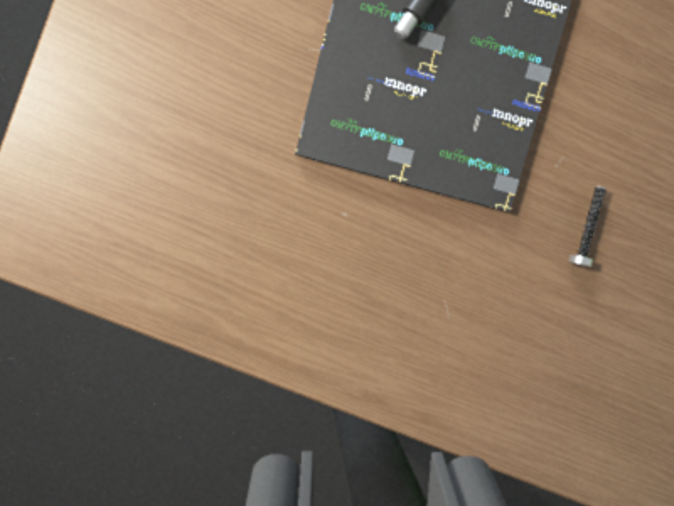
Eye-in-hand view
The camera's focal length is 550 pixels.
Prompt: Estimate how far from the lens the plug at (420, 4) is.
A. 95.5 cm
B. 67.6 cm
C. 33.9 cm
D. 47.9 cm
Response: C.

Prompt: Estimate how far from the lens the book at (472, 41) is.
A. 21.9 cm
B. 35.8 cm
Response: B.

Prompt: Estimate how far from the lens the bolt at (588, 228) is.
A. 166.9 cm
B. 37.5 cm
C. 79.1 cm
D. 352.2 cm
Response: B.

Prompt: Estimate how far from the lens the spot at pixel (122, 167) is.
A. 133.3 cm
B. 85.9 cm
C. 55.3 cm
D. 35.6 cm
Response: D.

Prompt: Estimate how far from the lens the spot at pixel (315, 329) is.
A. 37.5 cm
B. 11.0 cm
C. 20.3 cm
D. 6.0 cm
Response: A.

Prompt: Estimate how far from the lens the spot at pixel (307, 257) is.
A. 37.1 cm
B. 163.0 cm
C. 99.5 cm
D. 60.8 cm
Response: A.

